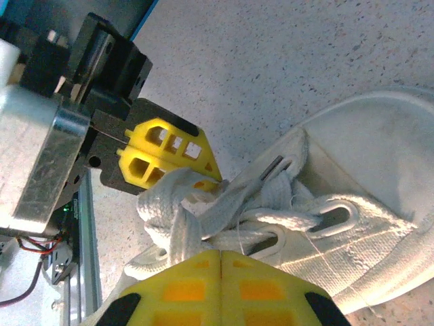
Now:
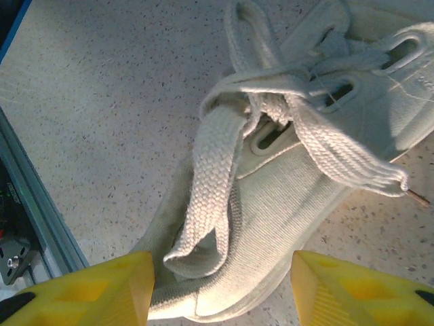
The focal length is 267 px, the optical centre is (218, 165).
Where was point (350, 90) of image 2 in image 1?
[274, 245]
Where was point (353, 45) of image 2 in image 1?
[300, 190]
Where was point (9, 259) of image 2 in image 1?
[57, 265]
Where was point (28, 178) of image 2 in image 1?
[87, 199]
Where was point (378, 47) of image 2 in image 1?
[310, 208]
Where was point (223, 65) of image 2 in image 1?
[232, 148]
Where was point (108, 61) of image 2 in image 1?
hidden
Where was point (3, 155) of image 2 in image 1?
[79, 173]
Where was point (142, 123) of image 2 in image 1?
hidden
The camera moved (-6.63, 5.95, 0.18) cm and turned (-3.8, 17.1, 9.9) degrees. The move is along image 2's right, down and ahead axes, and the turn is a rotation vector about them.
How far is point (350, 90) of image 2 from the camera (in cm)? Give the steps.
Same point in image 1: (274, 245)
Lens distortion: small
Corrected for the turn = (274, 245) rotated by (3.8, -17.1, -9.9) degrees = (204, 221)
Parallax in x = 204 − 350 = -146 px
Pixels from centre = 204 − 218 = -14 px
Depth = (focal length × move right − pixels from centre × move ahead) / parallax = (267 × (-6.63) − (-14) × 0.18) / (-146) = (-1770.21 − (-2.52)) / (-146) = -1767.69 / (-146) = 12.1 cm
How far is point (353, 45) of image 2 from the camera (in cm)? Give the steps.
Same point in image 1: (300, 190)
Lens distortion: small
Corrected for the turn = (300, 190) rotated by (3.8, -17.1, -9.9) degrees = (220, 164)
Parallax in x = 220 − 353 = -133 px
Pixels from centre = 220 − 218 = 2 px
Depth = (focal length × move right − pixels from centre × move ahead) / parallax = (267 × (-6.63) − 2 × 0.18) / (-133) = (-1770.21 − 0.36) / (-133) = -1770.57 / (-133) = 13.3 cm
